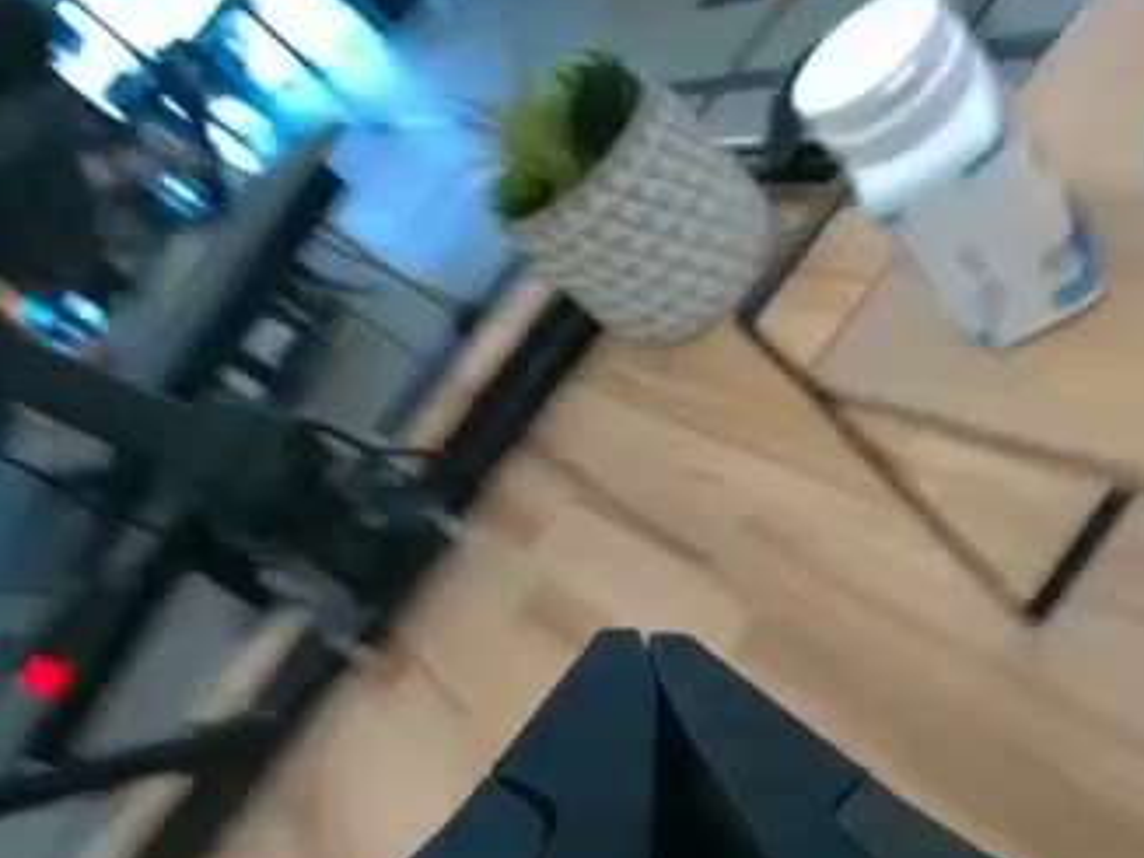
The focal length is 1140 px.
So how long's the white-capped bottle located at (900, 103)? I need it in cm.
approximately 9.2 centimeters
